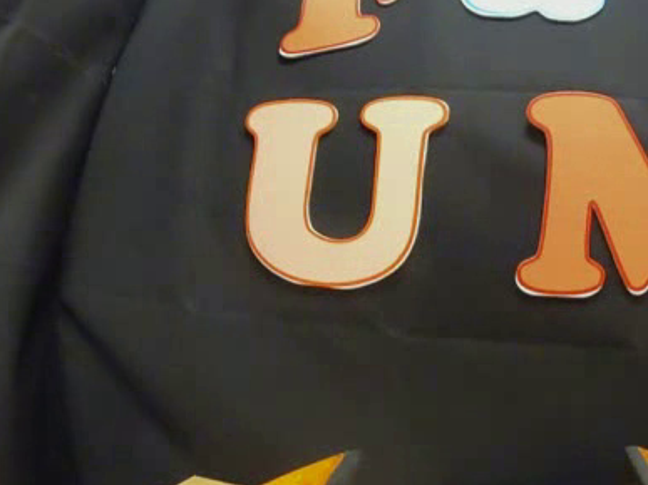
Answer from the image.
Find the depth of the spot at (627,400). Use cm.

61.1 cm

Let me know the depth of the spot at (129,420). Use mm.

876 mm

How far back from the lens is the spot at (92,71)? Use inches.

37.8 in

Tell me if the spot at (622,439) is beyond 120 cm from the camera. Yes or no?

no

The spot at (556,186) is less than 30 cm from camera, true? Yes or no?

no

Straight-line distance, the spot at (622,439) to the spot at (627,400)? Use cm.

6.8 cm

